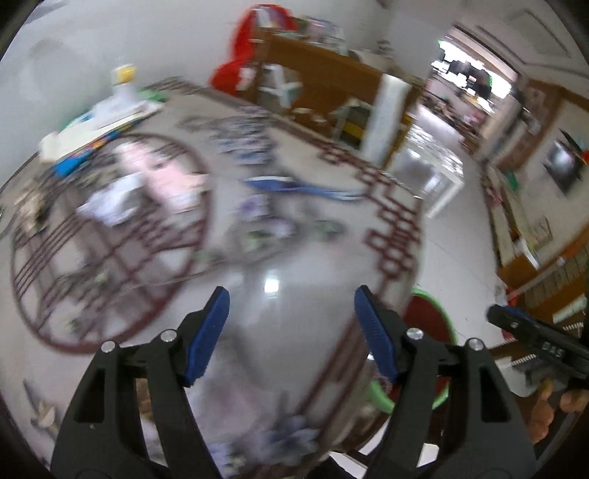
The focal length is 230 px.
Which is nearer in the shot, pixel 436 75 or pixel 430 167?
pixel 430 167

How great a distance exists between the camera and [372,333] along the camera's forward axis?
8.7 cm

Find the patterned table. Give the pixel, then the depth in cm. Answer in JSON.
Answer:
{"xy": [294, 272], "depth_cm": 28.0}

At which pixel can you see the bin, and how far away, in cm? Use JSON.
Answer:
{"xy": [430, 324], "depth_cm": 40.7}

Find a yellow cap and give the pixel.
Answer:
(123, 79)

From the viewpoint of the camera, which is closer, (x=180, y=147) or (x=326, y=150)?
(x=180, y=147)

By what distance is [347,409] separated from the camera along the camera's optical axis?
7.49 inches

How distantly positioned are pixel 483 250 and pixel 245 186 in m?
2.359

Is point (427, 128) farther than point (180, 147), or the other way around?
point (427, 128)

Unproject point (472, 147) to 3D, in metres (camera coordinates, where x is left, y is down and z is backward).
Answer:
(-3.593, -1.685, -3.235)

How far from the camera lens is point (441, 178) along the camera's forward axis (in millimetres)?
1979

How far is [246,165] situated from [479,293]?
1942 millimetres

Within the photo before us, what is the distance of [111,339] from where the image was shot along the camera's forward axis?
0.173 m

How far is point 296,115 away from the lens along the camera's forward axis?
0.532 m

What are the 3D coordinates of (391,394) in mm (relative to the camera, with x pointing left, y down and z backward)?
(-217, 360, -369)

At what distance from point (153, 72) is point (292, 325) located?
2.842 feet

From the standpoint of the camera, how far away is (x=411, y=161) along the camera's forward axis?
212.9 centimetres

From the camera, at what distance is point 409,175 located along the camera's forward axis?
76.11 inches

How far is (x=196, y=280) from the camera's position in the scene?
245 mm

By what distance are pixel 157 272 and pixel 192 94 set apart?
1.765ft
